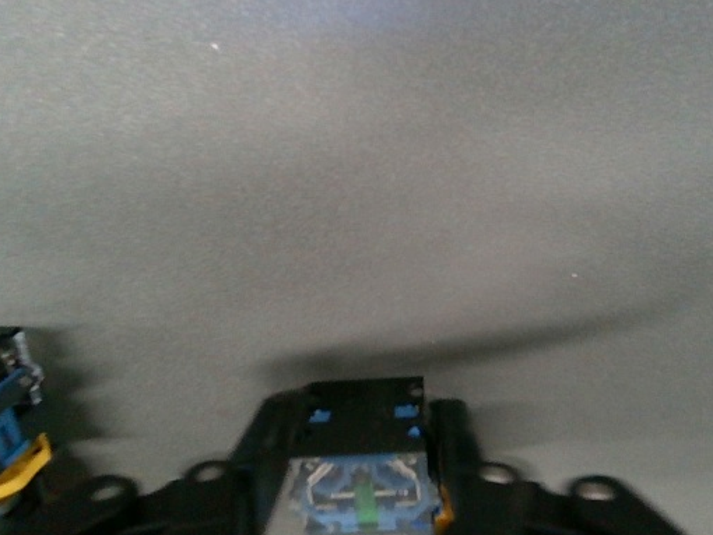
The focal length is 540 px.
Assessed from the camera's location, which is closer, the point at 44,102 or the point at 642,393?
the point at 44,102

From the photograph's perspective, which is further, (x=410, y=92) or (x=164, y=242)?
(x=164, y=242)

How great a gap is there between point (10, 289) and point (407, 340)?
108 millimetres

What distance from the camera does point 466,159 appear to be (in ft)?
0.407

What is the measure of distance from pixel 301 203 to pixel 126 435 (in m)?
0.095

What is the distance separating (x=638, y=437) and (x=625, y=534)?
70 millimetres

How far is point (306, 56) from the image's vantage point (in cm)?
11.7

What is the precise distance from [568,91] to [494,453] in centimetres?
10.5

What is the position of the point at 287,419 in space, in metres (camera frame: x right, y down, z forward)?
(-0.018, 0.041, 0.148)

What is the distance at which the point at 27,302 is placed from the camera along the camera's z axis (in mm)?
152

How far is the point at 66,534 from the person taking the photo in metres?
0.101

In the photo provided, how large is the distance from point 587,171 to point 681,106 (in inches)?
0.94

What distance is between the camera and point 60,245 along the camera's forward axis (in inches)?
5.64

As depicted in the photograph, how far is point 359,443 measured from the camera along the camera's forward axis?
0.133m

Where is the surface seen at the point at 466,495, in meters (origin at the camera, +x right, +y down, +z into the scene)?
(0.022, 0.046, 0.109)

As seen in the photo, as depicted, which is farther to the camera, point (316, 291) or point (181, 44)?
point (316, 291)

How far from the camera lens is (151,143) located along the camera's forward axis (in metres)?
0.129

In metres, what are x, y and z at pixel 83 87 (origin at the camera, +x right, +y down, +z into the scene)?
(-0.062, -0.041, 0.124)

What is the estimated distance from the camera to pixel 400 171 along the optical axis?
0.127 metres

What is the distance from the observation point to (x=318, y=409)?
0.146m

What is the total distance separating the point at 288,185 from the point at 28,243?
0.233ft
